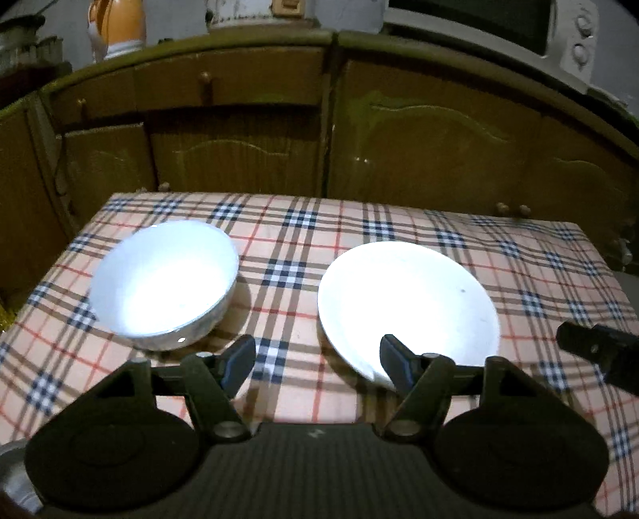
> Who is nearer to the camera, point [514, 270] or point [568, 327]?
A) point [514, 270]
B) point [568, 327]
B)
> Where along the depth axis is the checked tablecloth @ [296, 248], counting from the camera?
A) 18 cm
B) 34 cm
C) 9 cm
B)
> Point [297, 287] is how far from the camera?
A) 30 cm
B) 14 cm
A)
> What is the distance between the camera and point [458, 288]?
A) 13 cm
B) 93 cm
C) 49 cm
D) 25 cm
D)
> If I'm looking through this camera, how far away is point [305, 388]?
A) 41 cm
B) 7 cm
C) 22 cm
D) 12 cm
C)
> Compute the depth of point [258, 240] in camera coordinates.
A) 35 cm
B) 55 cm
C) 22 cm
A)
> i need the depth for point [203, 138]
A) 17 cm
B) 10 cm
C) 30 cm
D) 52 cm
D)
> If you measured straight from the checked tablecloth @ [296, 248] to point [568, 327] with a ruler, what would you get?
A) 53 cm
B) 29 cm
B)
